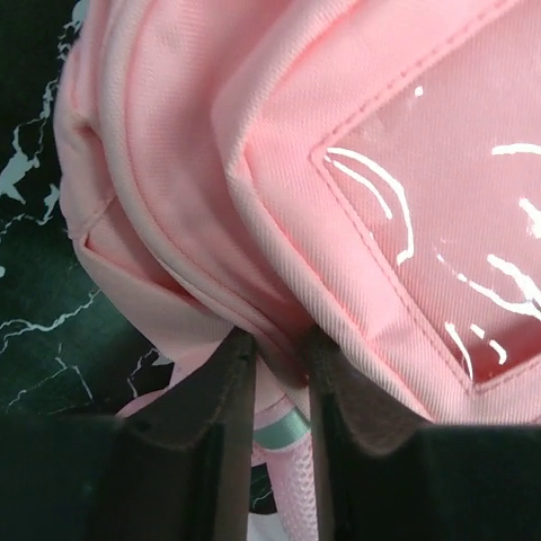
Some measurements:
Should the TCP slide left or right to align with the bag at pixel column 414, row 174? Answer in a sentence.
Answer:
Measured against the claw, the bag at pixel column 414, row 174 lies right.
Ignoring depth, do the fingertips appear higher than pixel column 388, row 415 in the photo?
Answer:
Yes.
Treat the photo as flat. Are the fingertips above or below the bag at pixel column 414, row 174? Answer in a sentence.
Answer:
In the photo, the fingertips are below the bag at pixel column 414, row 174.
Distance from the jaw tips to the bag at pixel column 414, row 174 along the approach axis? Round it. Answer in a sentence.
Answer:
In the pointing direction, the distance still to close between the jaws and the bag at pixel column 414, row 174 is 4 cm.
